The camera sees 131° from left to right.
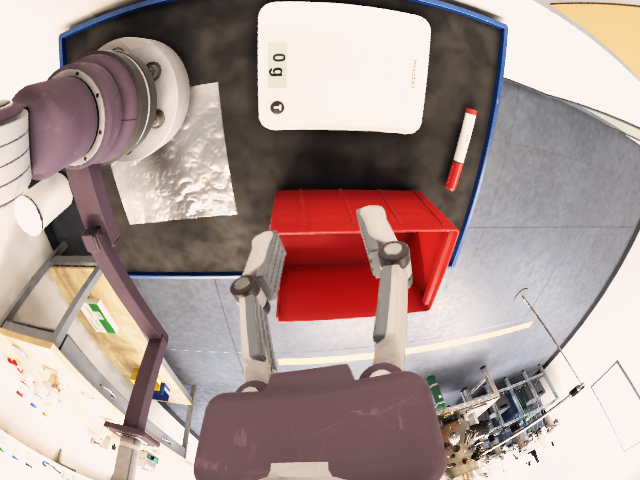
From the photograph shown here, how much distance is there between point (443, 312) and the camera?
84.62 inches

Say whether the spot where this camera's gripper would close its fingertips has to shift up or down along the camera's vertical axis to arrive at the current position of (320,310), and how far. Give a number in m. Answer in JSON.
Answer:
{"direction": "down", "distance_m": 0.099}

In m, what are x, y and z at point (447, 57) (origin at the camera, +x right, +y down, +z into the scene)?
(0.180, -0.258, 0.311)

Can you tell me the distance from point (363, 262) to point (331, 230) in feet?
0.660

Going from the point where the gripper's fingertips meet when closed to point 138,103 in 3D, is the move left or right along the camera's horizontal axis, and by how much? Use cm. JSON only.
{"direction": "left", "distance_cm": 18.4}

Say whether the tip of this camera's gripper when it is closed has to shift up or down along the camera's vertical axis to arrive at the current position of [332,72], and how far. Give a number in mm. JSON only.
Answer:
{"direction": "up", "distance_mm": 211}

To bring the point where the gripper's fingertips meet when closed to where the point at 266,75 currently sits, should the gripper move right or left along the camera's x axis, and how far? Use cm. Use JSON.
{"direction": "left", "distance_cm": 6.5}

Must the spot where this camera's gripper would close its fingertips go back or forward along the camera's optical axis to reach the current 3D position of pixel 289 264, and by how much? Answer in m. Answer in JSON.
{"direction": "forward", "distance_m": 0.351}

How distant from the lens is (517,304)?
7.484ft

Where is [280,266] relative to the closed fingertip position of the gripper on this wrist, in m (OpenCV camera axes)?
(-0.019, 0.009, 0.003)

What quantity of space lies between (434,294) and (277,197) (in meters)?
0.268

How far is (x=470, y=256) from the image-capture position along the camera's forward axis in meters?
1.827

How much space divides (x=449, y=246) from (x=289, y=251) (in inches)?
9.96

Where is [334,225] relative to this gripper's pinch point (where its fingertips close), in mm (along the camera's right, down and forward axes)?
(17, -20, 190)

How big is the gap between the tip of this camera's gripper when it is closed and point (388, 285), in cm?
4.9

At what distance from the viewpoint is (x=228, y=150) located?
1.198 ft

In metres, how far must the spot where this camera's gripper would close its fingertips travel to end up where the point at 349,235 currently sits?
0.333

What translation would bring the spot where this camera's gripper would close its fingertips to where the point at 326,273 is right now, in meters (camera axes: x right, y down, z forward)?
(0.011, 0.052, 0.341)

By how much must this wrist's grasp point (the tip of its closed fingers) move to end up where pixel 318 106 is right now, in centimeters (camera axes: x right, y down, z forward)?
(-0.2, -17.3, 19.9)

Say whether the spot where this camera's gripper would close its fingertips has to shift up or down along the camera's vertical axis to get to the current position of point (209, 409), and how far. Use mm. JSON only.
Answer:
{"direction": "down", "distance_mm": 37}
